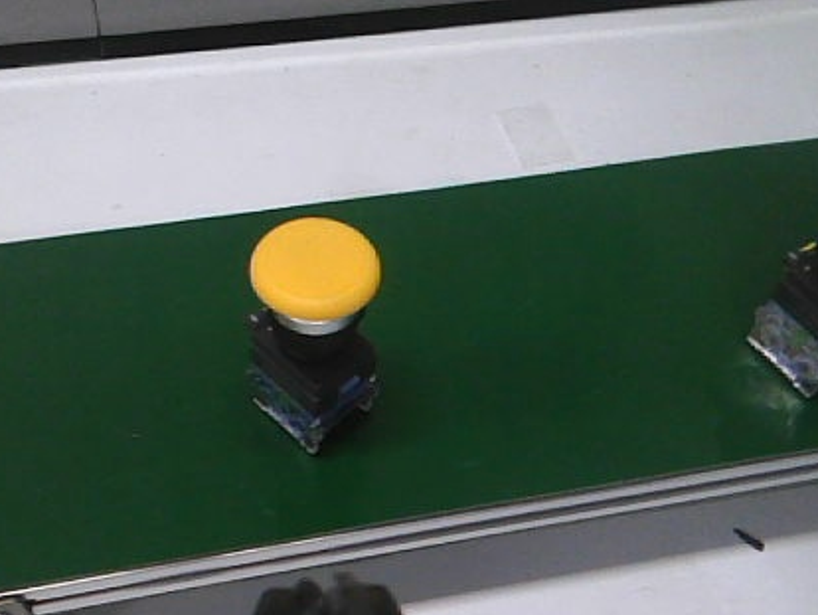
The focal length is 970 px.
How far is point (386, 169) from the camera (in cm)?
51.5
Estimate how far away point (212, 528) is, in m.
0.315
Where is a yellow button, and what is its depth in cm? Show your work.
Location: (315, 265)
Endpoints: (251, 269), (380, 269)
Span in the image = 380 - 251 = 129 px
Actual span ≈ 3.7 cm
Distance from the camera = focal length · actual span / span in the image = 970 · 3.7 / 129 = 27.8 cm
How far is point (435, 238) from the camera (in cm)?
39.0
